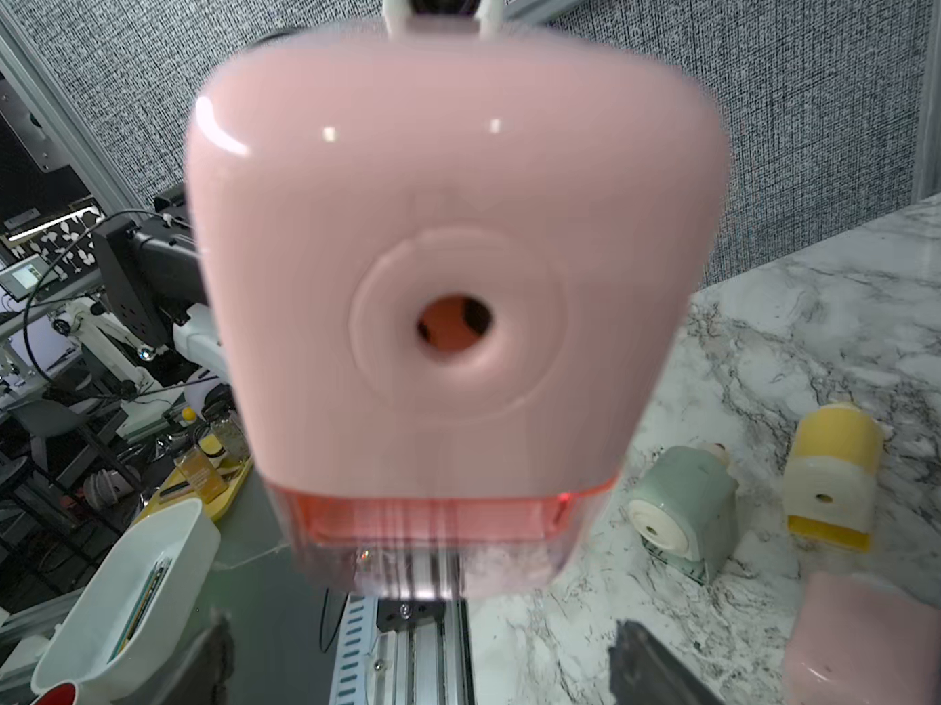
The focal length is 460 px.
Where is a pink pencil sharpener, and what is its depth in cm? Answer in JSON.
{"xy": [458, 196], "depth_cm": 3.7}
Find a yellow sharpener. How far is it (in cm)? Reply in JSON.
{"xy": [828, 483], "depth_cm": 30.3}
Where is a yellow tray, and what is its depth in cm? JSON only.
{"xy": [236, 472], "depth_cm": 82.2}
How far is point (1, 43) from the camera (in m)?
0.55
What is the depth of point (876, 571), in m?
0.32
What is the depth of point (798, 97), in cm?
59.5
